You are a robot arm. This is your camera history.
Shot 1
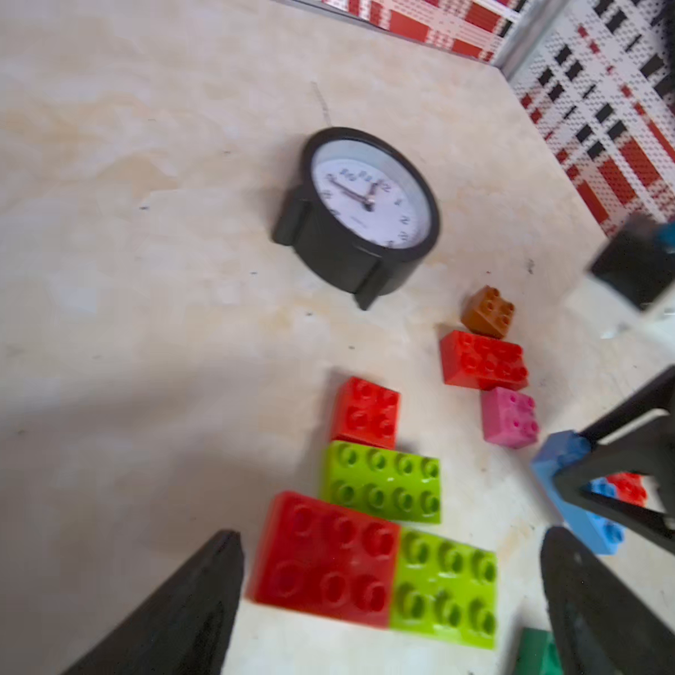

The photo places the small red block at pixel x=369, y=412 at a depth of 20.4 cm.
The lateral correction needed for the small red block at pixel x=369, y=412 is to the left.
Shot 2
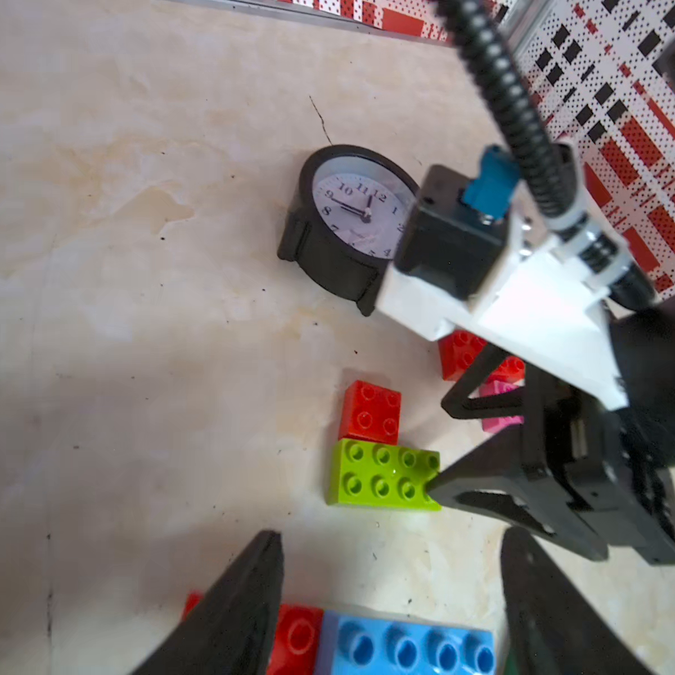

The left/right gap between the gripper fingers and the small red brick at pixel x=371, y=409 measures 1.1 cm left.
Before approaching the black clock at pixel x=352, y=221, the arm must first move 2.6 cm left and 3.2 cm up.
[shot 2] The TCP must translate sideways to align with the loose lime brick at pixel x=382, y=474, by 0.4 cm left.
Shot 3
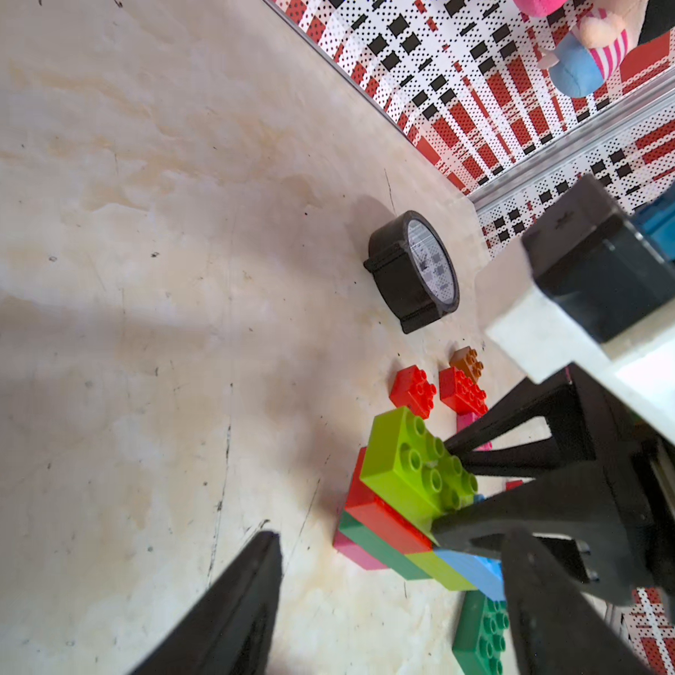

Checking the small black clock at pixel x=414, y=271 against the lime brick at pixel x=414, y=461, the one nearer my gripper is the lime brick.
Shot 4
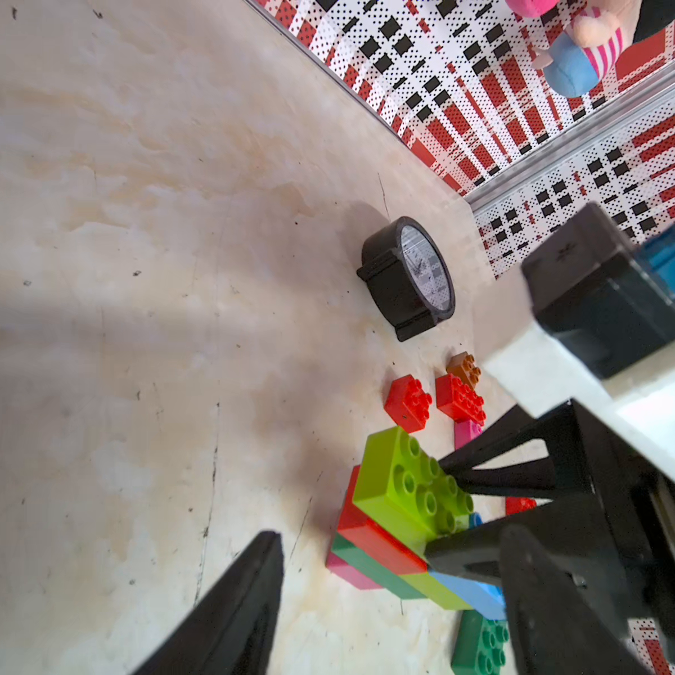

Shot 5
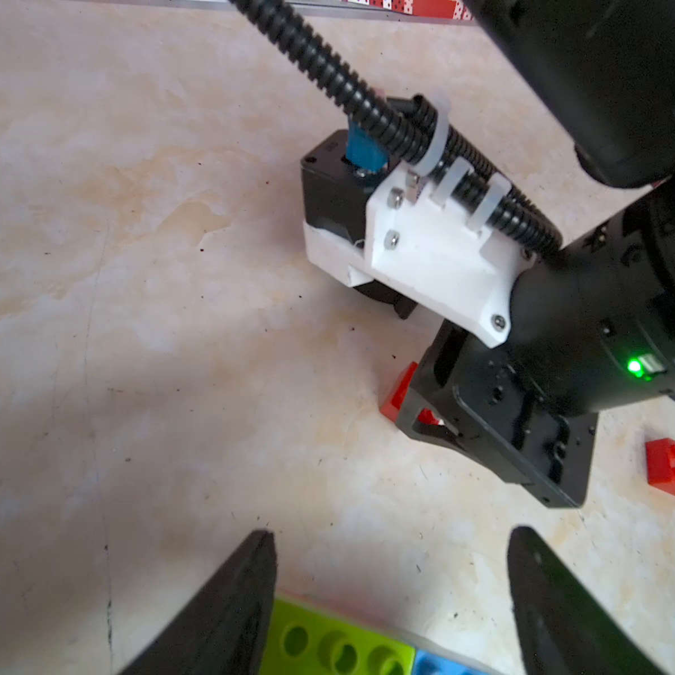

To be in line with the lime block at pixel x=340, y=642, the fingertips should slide 1.5 cm left.
